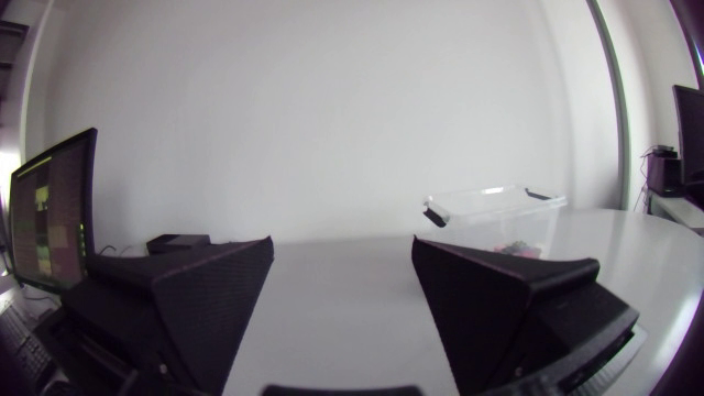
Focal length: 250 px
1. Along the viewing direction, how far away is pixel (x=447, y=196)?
Roughly 516 millimetres from the viewpoint.
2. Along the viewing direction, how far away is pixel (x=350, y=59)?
Roughly 732 millimetres from the viewpoint.
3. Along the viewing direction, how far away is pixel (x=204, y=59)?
Roughly 745 millimetres from the viewpoint.
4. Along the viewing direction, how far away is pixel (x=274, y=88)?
Roughly 753 millimetres from the viewpoint.
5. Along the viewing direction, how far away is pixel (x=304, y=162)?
Roughly 780 millimetres from the viewpoint.
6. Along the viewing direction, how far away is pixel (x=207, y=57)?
Roughly 744 millimetres from the viewpoint.
